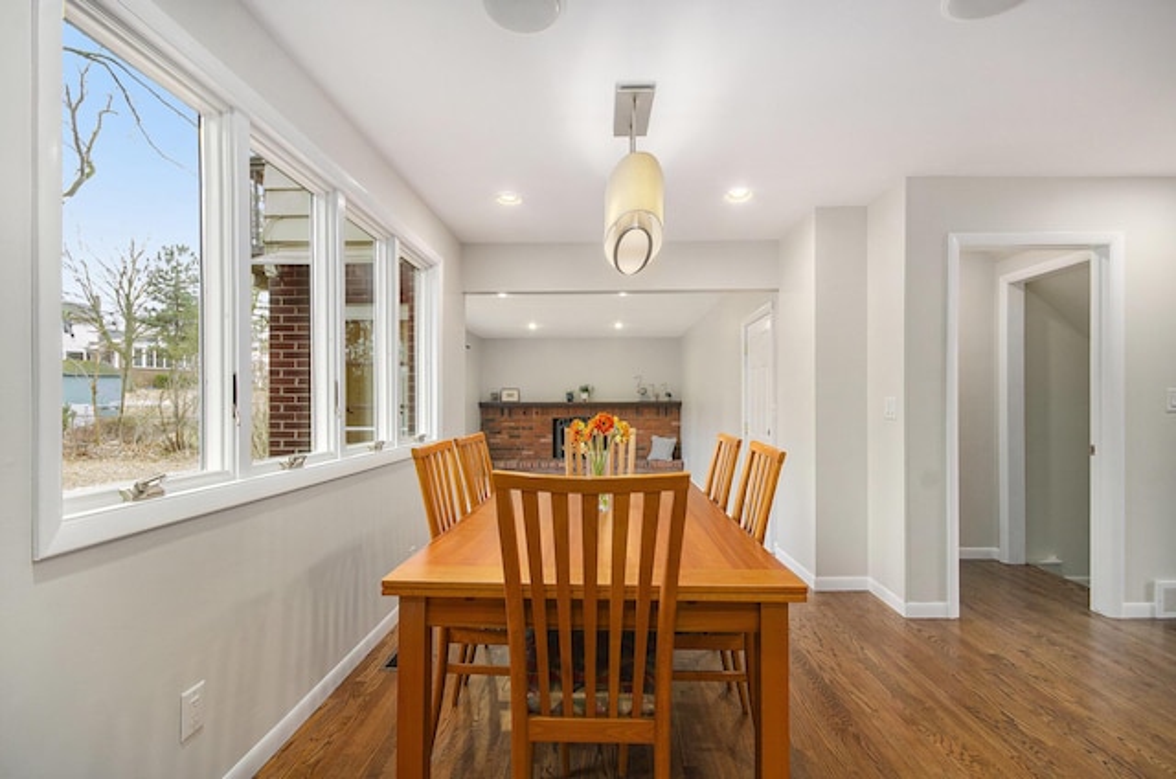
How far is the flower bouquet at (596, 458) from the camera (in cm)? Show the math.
Opposite edges: (603, 412), (603, 512)
Real size ≈ 39.8 cm
Size in pixels = 512 - 412 = 100 px
Focal length ≈ 540 px
Distance = focal length · real size / size in pixels = 540 · 39.8 / 100 = 214.9 cm
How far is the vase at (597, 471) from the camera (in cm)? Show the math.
Opposite edges: (597, 450), (601, 511)
Real size ≈ 24.4 cm
Size in pixels = √((601 - 597)² + (511 - 450)²) = 61 px
Distance = focal length · real size / size in pixels = 540 · 24.4 / 61 = 216.0 cm
